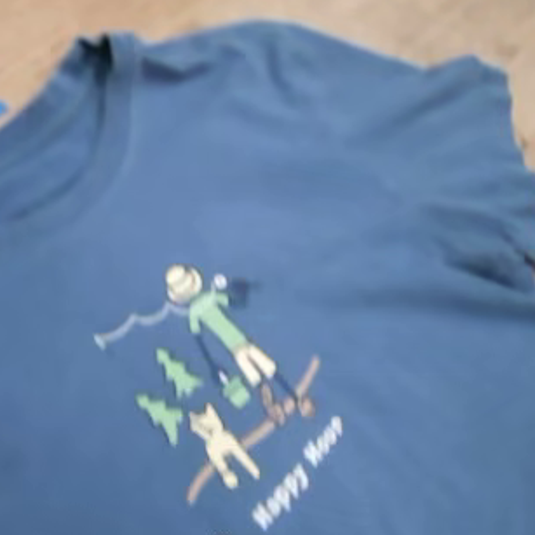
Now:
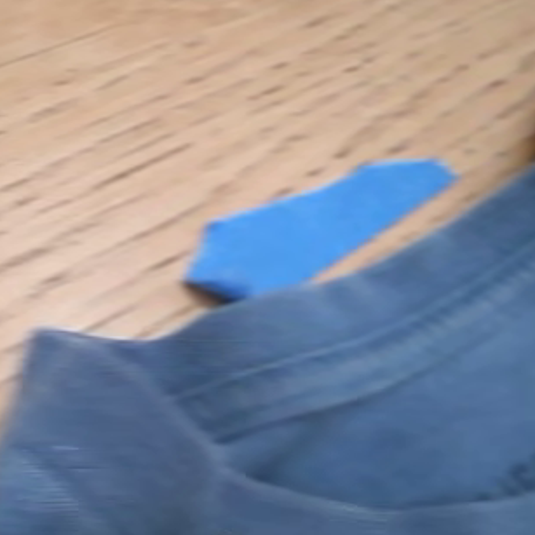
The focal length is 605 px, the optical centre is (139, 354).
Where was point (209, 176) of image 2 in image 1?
out of view
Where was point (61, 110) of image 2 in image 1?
out of view
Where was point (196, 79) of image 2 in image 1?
out of view
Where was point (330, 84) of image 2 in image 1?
out of view
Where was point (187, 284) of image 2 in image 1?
out of view
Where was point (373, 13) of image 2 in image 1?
out of view
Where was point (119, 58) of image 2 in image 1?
out of view
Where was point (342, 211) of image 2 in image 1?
out of view
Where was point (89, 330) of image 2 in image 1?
out of view
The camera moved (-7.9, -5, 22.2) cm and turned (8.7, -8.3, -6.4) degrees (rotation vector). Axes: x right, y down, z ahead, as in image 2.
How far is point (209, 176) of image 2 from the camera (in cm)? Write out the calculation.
Match in image 1: out of view, so can't triangulate
Depth by eye ≈ 12.7 cm
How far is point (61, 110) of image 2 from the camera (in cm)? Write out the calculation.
Match in image 1: out of view, so can't triangulate
Depth by eye ≈ 12.6 cm
